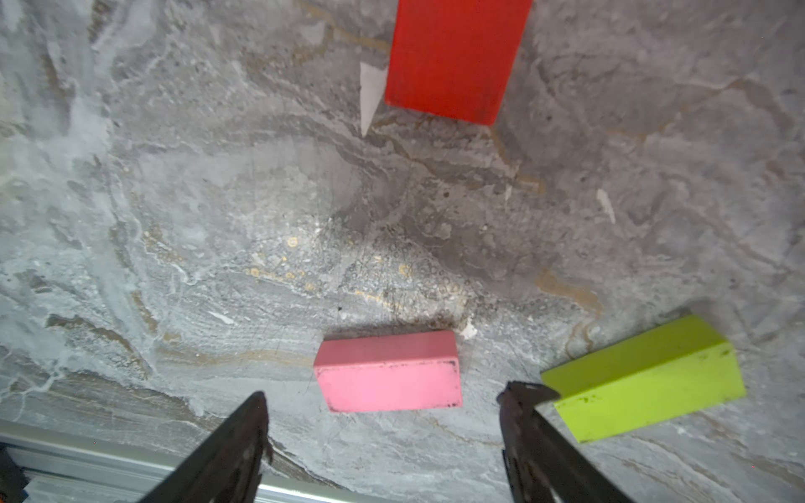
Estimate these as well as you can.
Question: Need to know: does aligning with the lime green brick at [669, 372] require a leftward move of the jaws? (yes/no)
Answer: No

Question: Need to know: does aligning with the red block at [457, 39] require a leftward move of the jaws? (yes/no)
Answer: No

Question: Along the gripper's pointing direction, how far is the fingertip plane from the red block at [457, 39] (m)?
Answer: Approx. 0.016 metres

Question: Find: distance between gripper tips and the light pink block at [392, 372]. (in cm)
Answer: Approx. 1.7 centimetres

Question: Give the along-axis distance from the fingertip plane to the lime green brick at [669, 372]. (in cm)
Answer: Approx. 1.0 centimetres

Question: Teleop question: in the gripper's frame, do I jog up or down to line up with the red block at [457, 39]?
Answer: Up

